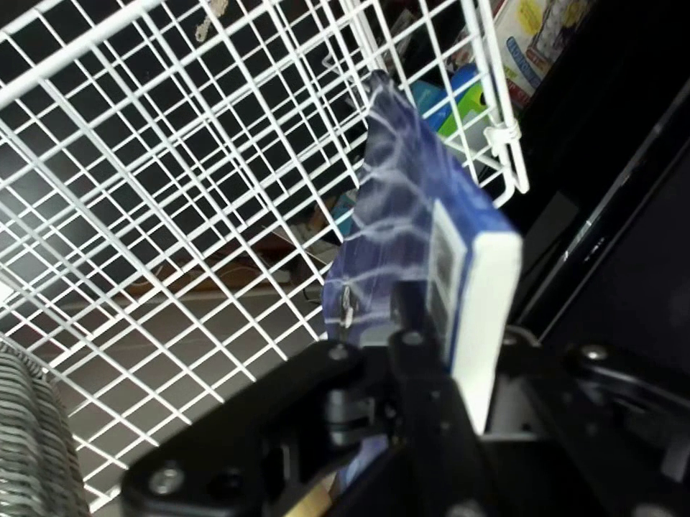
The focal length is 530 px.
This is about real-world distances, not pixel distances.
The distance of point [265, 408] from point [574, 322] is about 79.0 centimeters.
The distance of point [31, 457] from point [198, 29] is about 47.0 centimeters.
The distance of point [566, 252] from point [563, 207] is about 16.2 centimeters.
